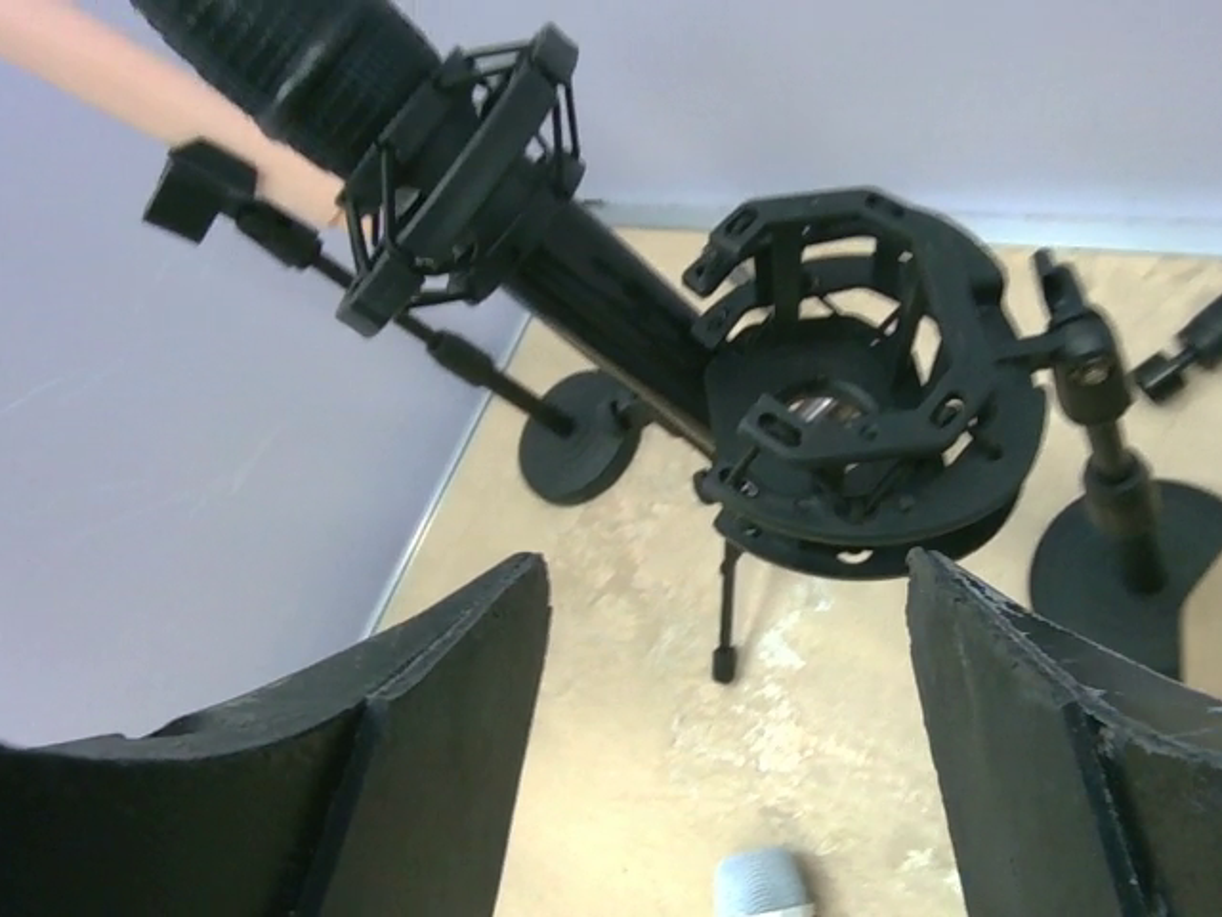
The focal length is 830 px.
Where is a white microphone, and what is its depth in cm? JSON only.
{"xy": [757, 877], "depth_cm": 39.8}
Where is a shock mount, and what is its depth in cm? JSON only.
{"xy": [867, 444], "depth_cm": 19.5}
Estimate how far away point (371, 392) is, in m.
0.70
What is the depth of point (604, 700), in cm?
53.4
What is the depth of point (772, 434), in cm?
20.1
